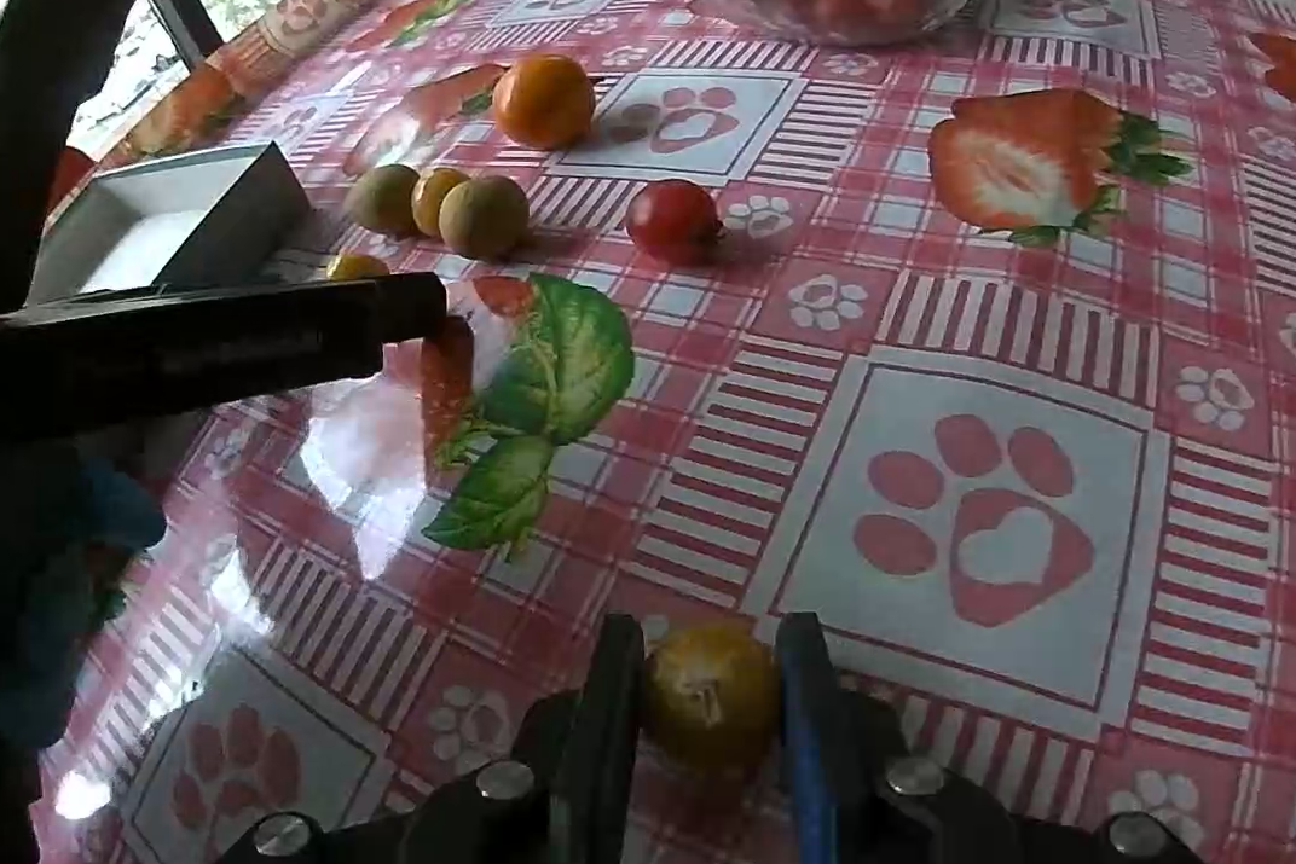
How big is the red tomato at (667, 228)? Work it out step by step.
Real size: about 2.1 cm
Endpoints: (650, 253), (697, 186)
Size in the image = sqrt((697 - 650)^2 + (253 - 186)^2) = 82 px
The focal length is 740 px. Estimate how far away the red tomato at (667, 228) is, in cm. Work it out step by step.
Distance from the camera = focal length * real size / size in the image = 740 * 2.1 / 82 = 19.0 cm
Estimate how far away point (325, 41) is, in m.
0.411
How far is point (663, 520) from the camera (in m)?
0.152
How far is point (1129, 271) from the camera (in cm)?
16.2
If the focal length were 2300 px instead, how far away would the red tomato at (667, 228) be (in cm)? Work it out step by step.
Distance from the camera = focal length * real size / size in the image = 2300 * 2.1 / 82 = 58.9 cm
